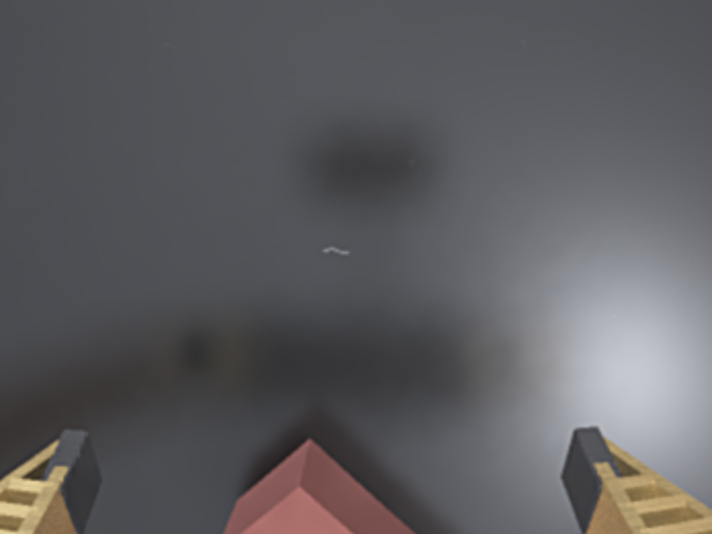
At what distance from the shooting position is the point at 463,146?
5.87 inches

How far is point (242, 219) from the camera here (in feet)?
0.501

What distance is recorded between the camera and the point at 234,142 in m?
0.150

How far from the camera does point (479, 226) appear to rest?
5.98 inches

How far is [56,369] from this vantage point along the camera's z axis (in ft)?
0.524

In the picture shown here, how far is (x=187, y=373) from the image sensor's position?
0.159 meters

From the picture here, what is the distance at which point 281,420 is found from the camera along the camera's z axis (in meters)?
0.160

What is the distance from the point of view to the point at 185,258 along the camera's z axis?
154 mm
